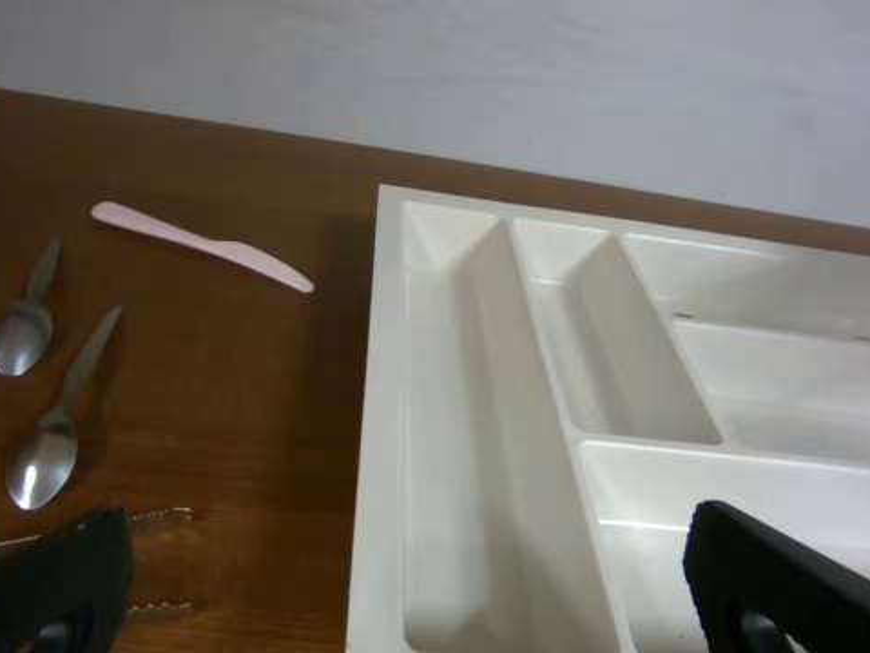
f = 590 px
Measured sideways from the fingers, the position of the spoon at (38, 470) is 0.160 m left.
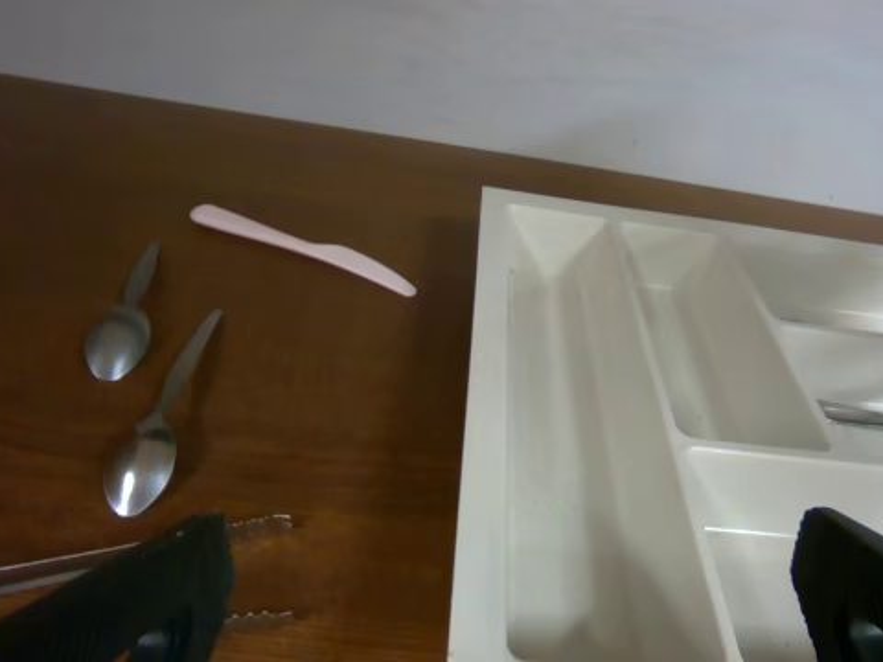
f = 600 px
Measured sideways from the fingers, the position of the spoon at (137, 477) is 0.160 m left.
